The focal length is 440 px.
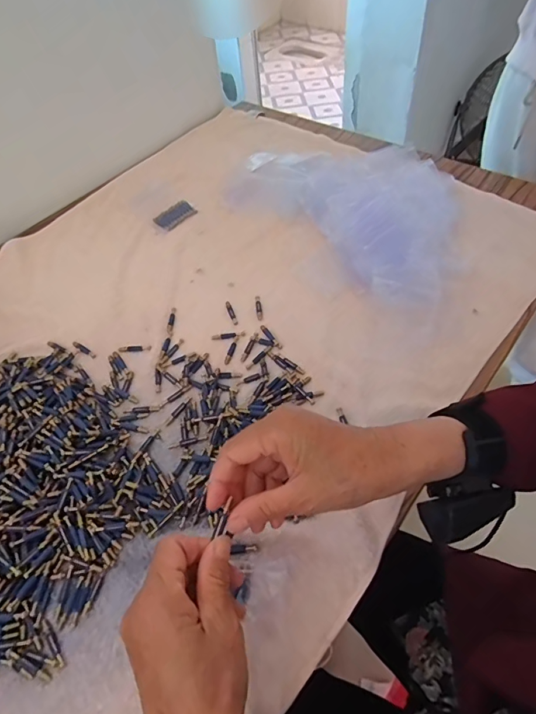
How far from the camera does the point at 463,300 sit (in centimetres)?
50.8

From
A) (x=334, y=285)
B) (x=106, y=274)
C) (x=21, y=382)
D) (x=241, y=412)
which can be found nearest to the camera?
(x=241, y=412)

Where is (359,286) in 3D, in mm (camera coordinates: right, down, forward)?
(113, -87, 537)

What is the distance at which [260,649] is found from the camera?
0.33 meters

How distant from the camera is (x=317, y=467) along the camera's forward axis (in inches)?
10.81

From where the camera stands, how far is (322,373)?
0.47 meters

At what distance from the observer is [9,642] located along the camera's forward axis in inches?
13.65

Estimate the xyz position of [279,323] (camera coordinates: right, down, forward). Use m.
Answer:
(0.014, -0.040, 0.523)

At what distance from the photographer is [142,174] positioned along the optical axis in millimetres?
728

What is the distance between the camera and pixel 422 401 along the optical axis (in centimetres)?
44.0

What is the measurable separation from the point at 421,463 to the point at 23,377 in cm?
43.9

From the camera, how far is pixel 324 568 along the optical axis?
361 mm

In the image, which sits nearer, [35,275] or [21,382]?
[21,382]

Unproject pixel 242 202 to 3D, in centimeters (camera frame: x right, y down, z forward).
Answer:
(-4.0, -24.1, 67.6)

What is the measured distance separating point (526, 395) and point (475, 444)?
63mm

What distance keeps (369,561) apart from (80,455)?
28.5 centimetres

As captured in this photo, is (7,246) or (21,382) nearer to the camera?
(21,382)

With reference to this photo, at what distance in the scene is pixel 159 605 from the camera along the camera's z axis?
9.46 inches

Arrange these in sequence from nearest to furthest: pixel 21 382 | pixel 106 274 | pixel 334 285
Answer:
pixel 21 382 → pixel 334 285 → pixel 106 274

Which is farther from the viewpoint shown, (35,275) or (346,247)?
(35,275)

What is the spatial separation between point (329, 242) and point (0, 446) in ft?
1.47

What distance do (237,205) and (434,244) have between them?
303mm

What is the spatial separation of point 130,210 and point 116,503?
0.46 m
